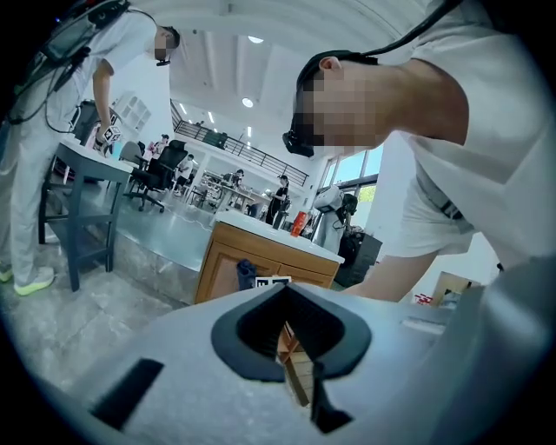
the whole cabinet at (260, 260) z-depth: 49.1 cm.
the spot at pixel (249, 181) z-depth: 660.8 cm.
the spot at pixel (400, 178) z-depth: 214.3 cm.
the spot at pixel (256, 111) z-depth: 561.6 cm.
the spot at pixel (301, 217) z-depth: 87.9 cm.
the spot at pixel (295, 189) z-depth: 692.8 cm.
